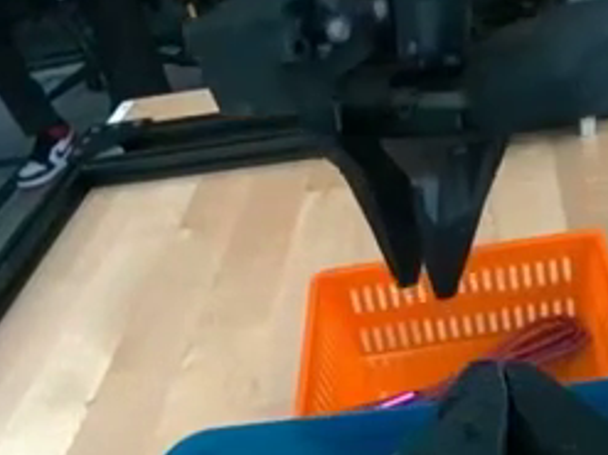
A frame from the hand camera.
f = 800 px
How far is the point at (1,350) from me, looking through this camera? No need to be exact. Reply in plain English. From where the picture was taken, the point at (1,350) is about 0.54 m away.
Does the point at (291,306) fall at a range of less than 1 m from the camera? Reply YES or NO. YES.
Check whether the point at (57,229) lies at a greater depth than the point at (237,52). Reply YES or NO. YES.
What's the distance from my viewpoint to the point at (340,392)? No need to be exact. Reply in plain English. The z-distance from the camera to the point at (340,392) is 0.40 m.
Which of the point at (532,215) or the point at (323,330) is the shorter distance from the camera? Reply in plain English. Weighing the point at (532,215) against the point at (323,330) for camera distance, the nearer is the point at (323,330).
how far is it the point at (323,330) to the point at (532,215)
No need to be exact. Reply in plain English. As the crow flies, the point at (323,330) to the point at (532,215) is 0.19 m.
